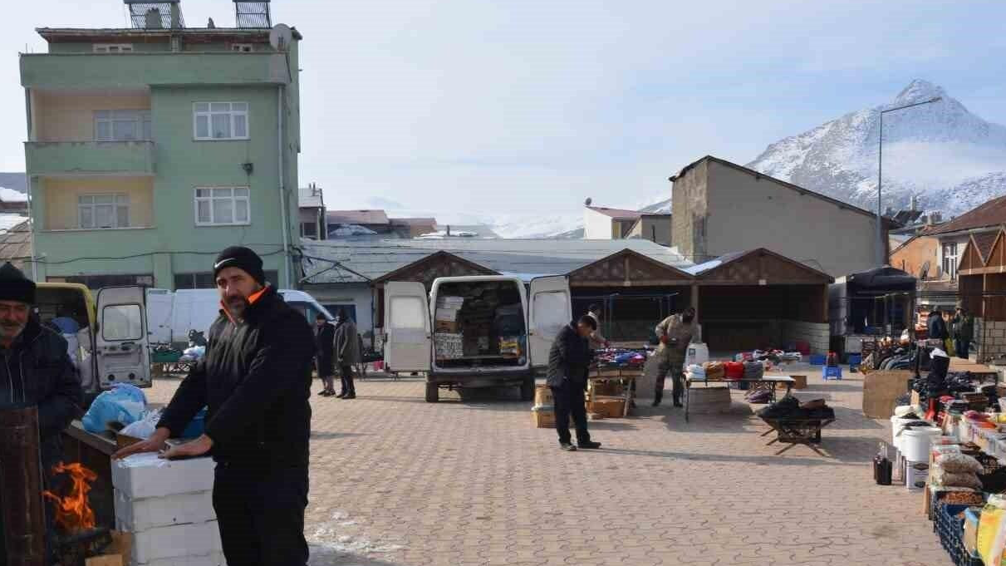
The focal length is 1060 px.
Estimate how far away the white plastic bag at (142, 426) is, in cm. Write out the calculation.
Edges: (124, 435), (159, 409)
Actual size ≈ 24.4 cm
Size in the image = sqrt((159 - 124)^2 + (435 - 409)^2) = 44 px
Depth = focal length * actual size / size in the image = 1060 * 24.4 / 44 = 587.8 cm
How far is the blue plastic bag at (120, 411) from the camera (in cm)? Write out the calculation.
Edges: (82, 424), (145, 394)
Actual size ≈ 42.1 cm
Size in the image = sqrt((145 - 82)^2 + (424 - 394)^2) = 70 px
Depth = focal length * actual size / size in the image = 1060 * 42.1 / 70 = 637.5 cm
